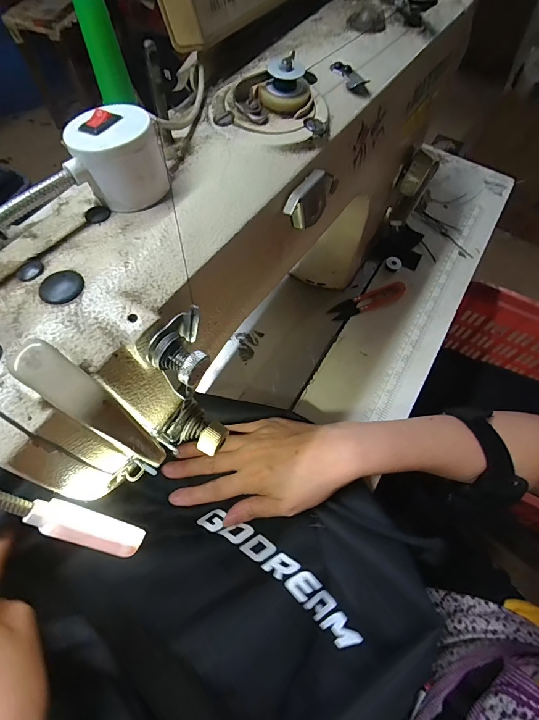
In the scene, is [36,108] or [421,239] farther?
[36,108]

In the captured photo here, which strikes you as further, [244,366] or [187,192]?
[244,366]

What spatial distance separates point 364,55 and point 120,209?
204mm

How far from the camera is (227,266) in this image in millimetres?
170

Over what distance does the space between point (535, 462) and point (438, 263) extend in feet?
0.894

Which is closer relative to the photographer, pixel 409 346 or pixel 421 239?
pixel 409 346

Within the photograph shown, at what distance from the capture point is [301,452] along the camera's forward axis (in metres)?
0.297

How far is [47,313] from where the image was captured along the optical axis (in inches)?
5.12

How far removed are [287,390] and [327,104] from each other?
25.3 cm

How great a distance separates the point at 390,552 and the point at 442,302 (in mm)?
306

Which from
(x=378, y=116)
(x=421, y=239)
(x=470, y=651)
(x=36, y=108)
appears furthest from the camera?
(x=36, y=108)

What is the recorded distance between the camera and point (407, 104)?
0.278 metres

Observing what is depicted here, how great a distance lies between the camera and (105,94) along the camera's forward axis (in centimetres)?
41.5

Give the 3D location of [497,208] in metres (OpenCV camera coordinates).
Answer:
(0.335, -0.222, 0.513)

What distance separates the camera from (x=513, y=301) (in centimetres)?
71.0

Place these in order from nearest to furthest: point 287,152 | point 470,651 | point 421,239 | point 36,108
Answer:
1. point 287,152
2. point 470,651
3. point 421,239
4. point 36,108

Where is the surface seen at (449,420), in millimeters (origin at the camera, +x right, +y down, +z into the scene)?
(165, 55, 320)

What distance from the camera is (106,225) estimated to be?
15.4cm

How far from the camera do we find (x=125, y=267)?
0.144m

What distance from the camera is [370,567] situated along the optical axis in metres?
0.273

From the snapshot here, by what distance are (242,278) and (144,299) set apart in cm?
6.0

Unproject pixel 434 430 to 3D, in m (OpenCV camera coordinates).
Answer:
(0.145, 0.062, 0.308)

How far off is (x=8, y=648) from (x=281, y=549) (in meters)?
0.195
